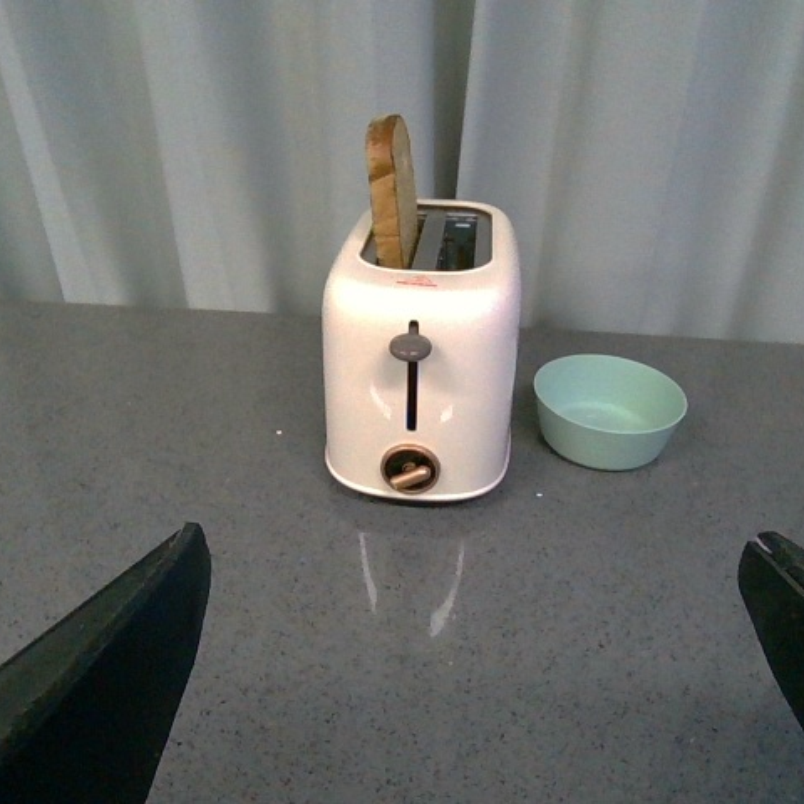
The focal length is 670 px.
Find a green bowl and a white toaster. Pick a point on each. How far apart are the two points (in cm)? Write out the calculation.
Green bowl: pixel (608, 411), depth: about 58.1 cm
White toaster: pixel (419, 339), depth: about 38.2 cm
Difference in the image plane: about 17.2 cm
Depth difference = 58.1 - 38.2 = 19.9 cm
Total distance = sqrt(difference in the image plane^2 + depth difference^2) = sqrt(17.2^2 + 19.9^2) = 26.3 cm
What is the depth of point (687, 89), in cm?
58.9
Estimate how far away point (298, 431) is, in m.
0.56
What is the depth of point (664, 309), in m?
0.71
